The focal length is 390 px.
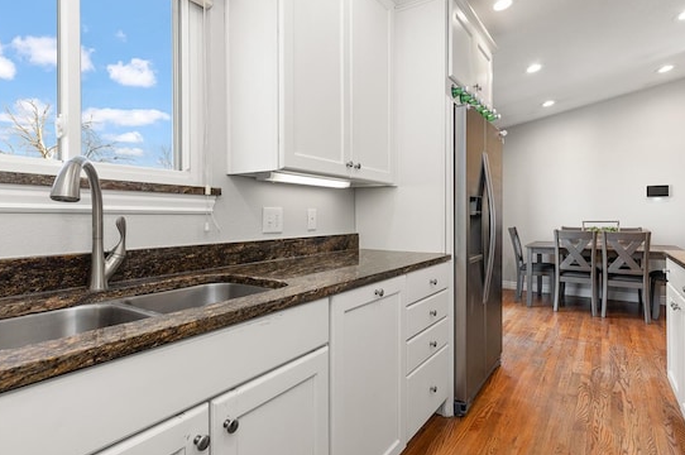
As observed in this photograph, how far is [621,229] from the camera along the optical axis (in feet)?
16.6

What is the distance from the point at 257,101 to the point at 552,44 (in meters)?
2.96

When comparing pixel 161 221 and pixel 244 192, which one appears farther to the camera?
pixel 244 192

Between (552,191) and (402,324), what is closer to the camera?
(402,324)

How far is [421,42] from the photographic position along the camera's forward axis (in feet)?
7.36

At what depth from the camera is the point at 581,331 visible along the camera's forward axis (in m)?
3.77

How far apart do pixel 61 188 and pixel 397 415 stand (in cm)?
148

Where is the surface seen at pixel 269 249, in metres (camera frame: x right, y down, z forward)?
(-0.35, 0.11, 1.93)

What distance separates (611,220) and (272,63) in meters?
5.54

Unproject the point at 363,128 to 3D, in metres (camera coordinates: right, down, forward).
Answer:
(0.11, -0.52, 2.04)

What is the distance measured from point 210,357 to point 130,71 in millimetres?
1217

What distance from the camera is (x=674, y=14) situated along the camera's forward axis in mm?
3143

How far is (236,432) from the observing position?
981 mm

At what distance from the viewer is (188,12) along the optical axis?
167cm

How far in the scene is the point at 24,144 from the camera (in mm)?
1284

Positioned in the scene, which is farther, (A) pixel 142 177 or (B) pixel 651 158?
(B) pixel 651 158

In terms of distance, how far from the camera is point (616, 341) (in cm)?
346

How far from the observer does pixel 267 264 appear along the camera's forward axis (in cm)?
183

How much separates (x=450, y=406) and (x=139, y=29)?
2.38 meters

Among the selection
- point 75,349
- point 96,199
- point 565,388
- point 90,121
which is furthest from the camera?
point 565,388

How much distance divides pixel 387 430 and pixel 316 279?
0.76 m

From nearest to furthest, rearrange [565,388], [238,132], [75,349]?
[75,349] → [238,132] → [565,388]

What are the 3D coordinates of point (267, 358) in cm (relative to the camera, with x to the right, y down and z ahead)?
(-20, 35, 107)
